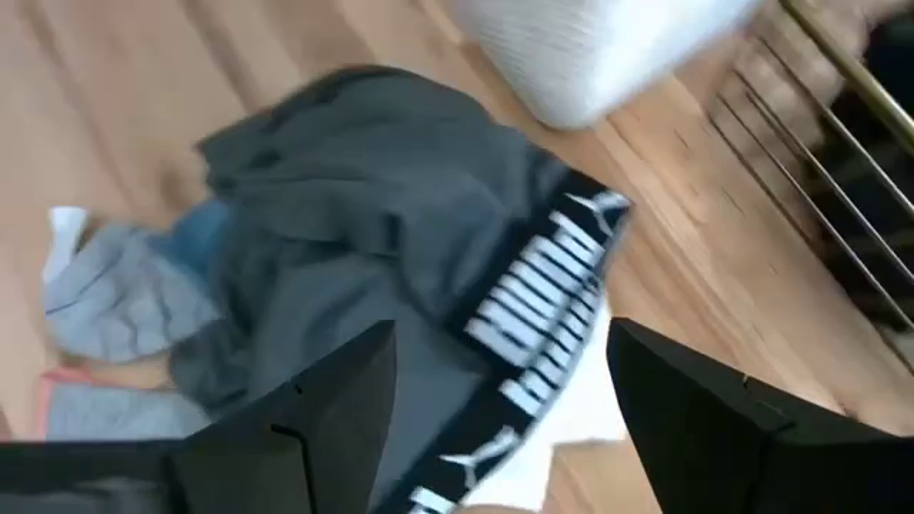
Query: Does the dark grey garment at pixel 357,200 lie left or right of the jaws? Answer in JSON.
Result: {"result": "left"}
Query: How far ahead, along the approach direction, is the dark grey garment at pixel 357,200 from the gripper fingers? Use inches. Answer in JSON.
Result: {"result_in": 2.8}
